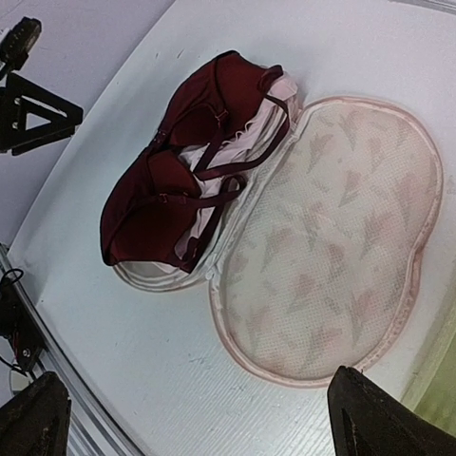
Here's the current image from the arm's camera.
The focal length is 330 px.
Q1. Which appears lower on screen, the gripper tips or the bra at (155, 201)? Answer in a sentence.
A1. The gripper tips are lower in the frame.

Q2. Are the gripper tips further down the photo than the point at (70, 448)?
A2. No.

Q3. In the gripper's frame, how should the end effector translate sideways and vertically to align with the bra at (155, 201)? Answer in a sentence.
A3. In the gripper's own frame, pointing the fingers straight at the bra at (155, 201) calls for a shift of 0.050 meters to the left and 0.048 meters down.

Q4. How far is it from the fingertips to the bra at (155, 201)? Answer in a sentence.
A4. The bra at (155, 201) lies roughly 0.295 meters from the fingertips.

